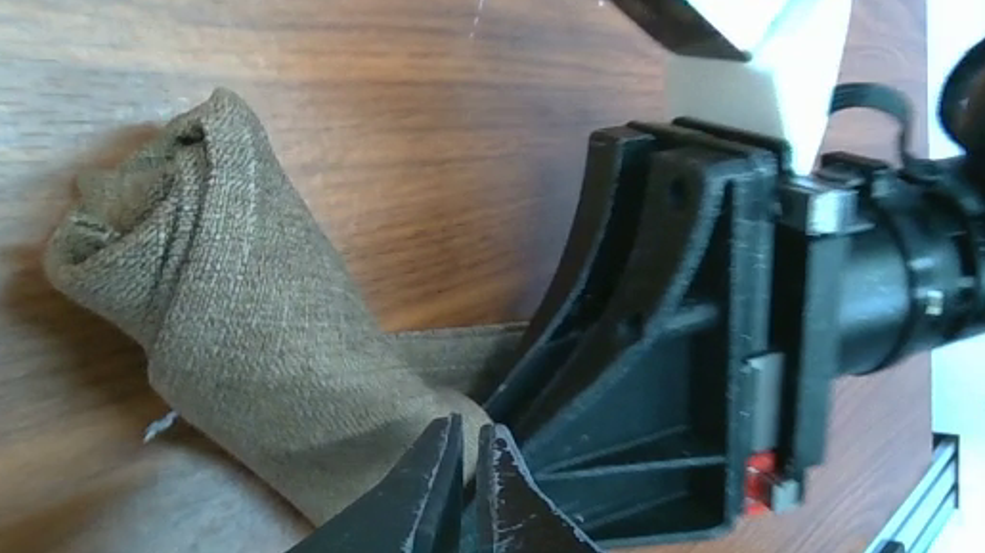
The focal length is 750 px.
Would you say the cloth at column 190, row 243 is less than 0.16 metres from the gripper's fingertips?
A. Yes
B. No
A
